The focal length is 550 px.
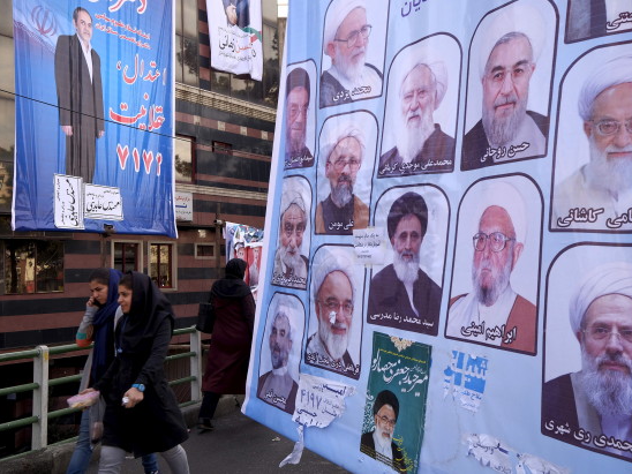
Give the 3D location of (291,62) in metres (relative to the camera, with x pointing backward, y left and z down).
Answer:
(-3.45, 0.15, -1.08)

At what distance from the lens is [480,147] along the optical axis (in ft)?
7.28

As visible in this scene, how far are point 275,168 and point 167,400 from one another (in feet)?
5.25

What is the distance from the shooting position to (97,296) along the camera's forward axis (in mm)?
3817

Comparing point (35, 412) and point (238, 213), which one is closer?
point (35, 412)

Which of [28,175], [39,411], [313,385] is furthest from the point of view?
[28,175]

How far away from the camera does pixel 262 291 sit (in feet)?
11.4

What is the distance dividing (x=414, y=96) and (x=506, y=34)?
52 centimetres

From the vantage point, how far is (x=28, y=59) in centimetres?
1015

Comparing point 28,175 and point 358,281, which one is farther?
point 28,175

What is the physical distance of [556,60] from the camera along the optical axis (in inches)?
77.1

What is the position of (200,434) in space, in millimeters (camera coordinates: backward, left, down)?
(-5387, 1121, 1909)

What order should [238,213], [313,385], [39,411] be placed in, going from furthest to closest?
[238,213], [39,411], [313,385]

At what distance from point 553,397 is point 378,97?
1598 millimetres

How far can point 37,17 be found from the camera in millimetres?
10237

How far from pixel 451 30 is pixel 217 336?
386 cm

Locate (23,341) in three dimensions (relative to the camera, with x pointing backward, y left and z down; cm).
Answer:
(-1322, 689, 247)

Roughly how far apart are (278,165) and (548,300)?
1.97m

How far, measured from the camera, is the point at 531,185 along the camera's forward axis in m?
2.01

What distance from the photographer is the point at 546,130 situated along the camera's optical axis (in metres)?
1.99

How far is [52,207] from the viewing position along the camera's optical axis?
10231 millimetres

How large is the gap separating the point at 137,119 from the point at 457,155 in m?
10.9

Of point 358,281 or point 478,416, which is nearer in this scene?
point 478,416
